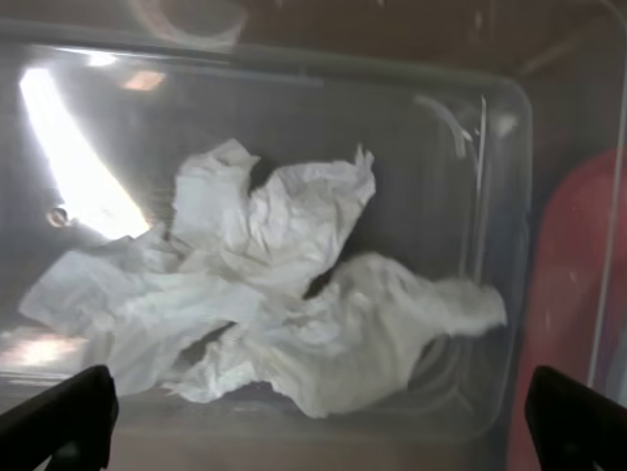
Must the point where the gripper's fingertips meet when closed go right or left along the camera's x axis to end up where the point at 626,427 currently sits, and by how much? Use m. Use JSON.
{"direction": "right", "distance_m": 0.048}

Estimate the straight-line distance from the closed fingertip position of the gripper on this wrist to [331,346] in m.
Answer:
0.095

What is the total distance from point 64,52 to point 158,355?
0.147 metres

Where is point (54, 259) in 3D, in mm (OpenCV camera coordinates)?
(-126, 12, 209)

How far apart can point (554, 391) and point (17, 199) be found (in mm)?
232

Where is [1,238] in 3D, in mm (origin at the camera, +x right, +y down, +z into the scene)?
(-151, 2, 207)

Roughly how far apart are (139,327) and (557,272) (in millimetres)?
210

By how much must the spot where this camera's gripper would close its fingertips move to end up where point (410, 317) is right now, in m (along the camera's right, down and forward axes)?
(0.043, 0.003, 0.096)

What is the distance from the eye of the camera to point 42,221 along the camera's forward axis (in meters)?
0.208

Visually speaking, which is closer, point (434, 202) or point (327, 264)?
point (327, 264)

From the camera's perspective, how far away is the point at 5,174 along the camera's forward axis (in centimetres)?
20.5

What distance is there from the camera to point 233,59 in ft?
0.672

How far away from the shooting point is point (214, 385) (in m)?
0.197

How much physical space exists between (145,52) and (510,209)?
0.197 metres

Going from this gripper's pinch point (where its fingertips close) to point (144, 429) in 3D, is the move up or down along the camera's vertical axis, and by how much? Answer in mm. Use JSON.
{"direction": "down", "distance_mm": 67}

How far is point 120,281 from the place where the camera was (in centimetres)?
17.8

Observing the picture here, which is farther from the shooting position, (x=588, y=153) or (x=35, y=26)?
(x=588, y=153)

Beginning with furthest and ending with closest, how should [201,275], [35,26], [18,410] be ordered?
1. [35,26]
2. [201,275]
3. [18,410]

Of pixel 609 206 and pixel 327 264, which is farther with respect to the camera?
pixel 609 206

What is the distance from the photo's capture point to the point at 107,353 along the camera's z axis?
0.178m

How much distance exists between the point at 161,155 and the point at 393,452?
0.652 ft

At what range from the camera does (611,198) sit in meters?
0.225

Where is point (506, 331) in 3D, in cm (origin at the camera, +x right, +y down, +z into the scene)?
(10.1, 5.0, 21.9)

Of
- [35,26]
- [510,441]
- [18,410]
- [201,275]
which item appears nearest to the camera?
[18,410]

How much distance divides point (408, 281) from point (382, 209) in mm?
43

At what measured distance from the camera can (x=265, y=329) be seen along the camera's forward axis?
18.5 centimetres

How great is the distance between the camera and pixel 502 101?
216 mm
